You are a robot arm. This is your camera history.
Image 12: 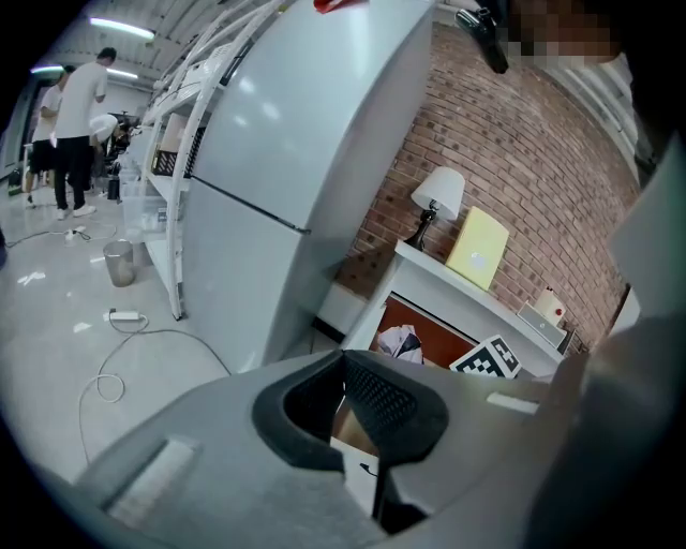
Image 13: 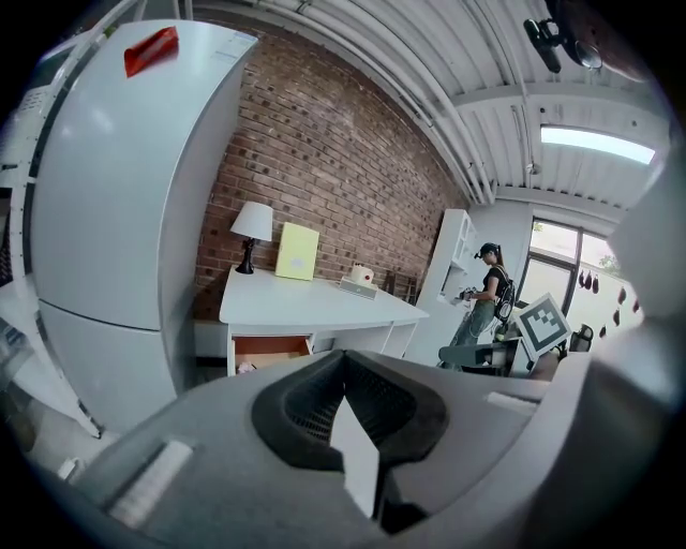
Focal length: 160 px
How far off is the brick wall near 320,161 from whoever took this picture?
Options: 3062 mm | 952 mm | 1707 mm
952 mm
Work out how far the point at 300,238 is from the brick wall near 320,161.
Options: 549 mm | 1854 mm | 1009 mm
549 mm
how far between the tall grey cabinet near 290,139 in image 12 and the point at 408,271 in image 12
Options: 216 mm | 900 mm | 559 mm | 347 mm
347 mm
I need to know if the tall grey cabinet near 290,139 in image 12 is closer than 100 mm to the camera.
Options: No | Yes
No
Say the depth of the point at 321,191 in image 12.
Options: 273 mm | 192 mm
273 mm
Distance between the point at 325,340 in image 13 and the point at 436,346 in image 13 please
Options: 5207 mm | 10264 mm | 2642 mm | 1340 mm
1340 mm
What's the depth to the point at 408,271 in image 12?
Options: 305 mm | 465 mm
305 mm
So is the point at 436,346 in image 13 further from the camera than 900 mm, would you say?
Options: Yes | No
Yes
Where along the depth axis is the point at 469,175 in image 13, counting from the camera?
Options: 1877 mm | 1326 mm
1877 mm
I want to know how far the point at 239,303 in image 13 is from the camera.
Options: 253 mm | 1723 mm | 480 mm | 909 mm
480 mm
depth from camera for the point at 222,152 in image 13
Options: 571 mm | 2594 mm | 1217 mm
571 mm
